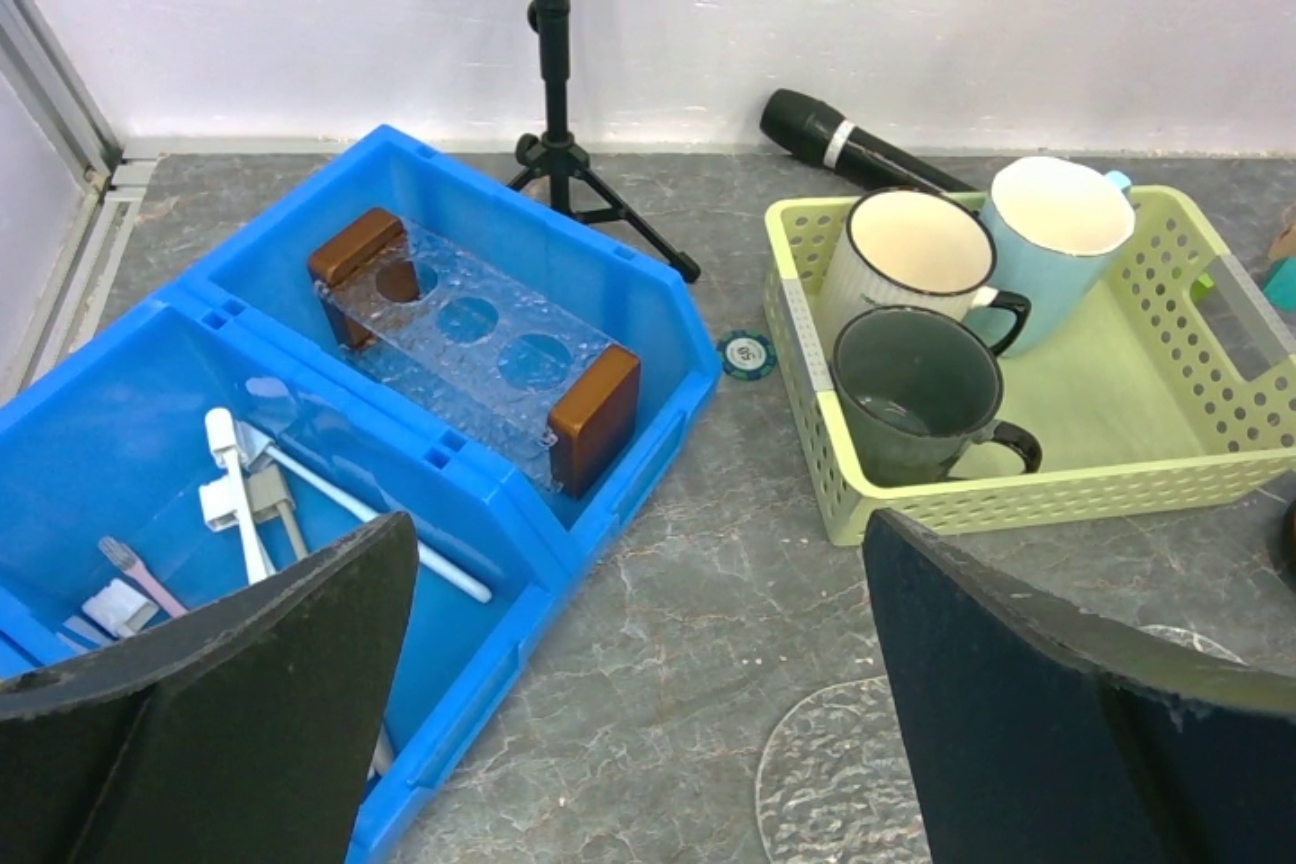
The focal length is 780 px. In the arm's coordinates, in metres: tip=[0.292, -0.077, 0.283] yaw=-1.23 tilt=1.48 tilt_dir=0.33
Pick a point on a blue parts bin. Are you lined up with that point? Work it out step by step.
Blue parts bin: at (83, 467)
Spot straight below the gripper: (603, 787)
Gap right in the picture ≈ -0.255 m
Gap up in the picture ≈ 0.130 m
Picture right, in the arm's axes = (cos(yaw), sin(yaw)) = (cos(-1.23), sin(-1.23)) = (0.334, -0.942)
Picture up, in the arm's axes = (-sin(yaw), cos(yaw)) = (0.942, 0.334)
Move = gap right × picture right + gap up × picture up = -0.255 × (0.334, -0.942) + 0.130 × (0.942, 0.334) = (0.037, 0.284) m
Target = tip + move = (0.292, -0.077) + (0.037, 0.284) = (0.329, 0.207) m
Length of the move = √(0.037² + 0.284²) = 0.286 m
Lined up (within 0.02 m)? 0.286 ≥ 0.02, so no
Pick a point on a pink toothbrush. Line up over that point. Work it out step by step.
Pink toothbrush: at (114, 548)
Spot straight below the gripper: (603, 787)
Gap right in the picture ≈ -0.256 m
Gap up in the picture ≈ 0.109 m
Picture right, in the arm's axes = (cos(yaw), sin(yaw)) = (cos(-1.23), sin(-1.23)) = (0.334, -0.942)
Picture up, in the arm's axes = (-sin(yaw), cos(yaw)) = (0.942, 0.334)
Move = gap right × picture right + gap up × picture up = -0.256 × (0.334, -0.942) + 0.109 × (0.942, 0.334) = (0.017, 0.278) m
Target = tip + move = (0.292, -0.077) + (0.017, 0.278) = (0.309, 0.201) m
Length of the move = √(0.017² + 0.278²) = 0.279 m
Lined up before moving (within 0.02 m)? 0.279 ≥ 0.02, so no
